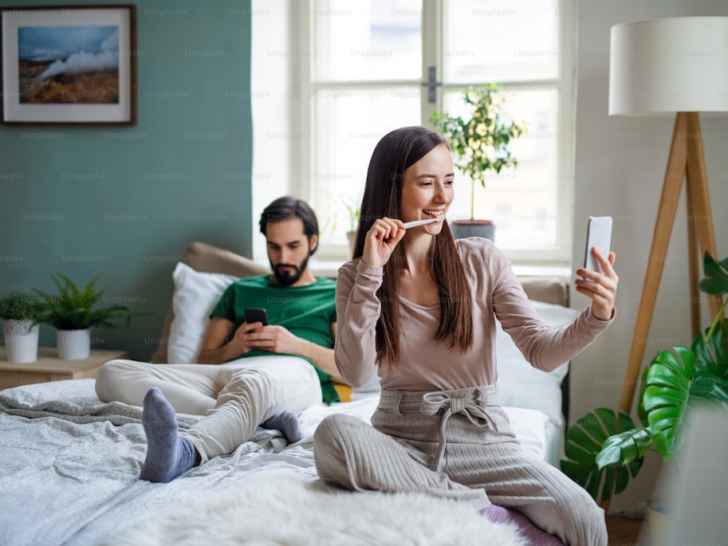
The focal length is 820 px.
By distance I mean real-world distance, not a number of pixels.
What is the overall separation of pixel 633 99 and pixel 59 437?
190 cm

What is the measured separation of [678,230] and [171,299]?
203 centimetres

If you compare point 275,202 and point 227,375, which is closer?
point 227,375

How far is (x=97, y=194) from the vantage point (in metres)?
3.50

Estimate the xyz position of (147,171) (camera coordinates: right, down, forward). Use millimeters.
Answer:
(-918, -429, 3446)

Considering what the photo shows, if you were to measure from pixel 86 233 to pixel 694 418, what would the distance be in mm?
3252

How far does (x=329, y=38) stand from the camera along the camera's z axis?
354 centimetres

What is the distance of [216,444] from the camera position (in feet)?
6.49

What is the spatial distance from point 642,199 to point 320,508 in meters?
1.86

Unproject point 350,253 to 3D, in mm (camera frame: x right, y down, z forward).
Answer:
(-57, -84, 3449)

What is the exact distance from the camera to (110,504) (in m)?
1.64

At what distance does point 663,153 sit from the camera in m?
2.82

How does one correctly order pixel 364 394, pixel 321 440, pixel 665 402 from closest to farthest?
pixel 321 440 < pixel 665 402 < pixel 364 394

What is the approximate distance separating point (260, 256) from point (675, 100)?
69.3 inches

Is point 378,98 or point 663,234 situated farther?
point 378,98

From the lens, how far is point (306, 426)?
230cm

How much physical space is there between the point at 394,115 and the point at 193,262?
1057 millimetres

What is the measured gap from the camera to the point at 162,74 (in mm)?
3402

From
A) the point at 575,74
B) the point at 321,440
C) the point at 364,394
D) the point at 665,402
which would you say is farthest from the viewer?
the point at 575,74

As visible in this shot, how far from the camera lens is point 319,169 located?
11.8 ft

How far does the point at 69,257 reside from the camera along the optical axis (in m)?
3.55

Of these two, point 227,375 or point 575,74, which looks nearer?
point 227,375

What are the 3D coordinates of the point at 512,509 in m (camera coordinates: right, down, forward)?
(0.30, 0.47, 1.63)
